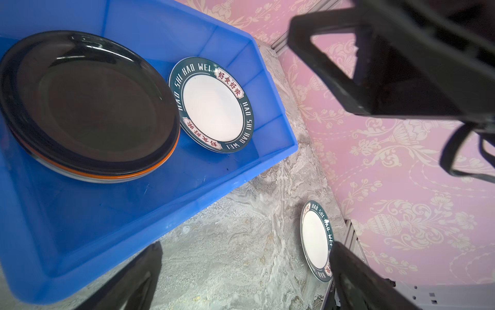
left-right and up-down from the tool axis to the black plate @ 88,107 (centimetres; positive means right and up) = (-16.0, 4.6)
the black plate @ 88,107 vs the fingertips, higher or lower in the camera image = higher
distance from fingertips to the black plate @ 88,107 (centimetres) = 20.5
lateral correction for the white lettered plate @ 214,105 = left
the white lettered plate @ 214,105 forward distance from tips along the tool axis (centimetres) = 27.7
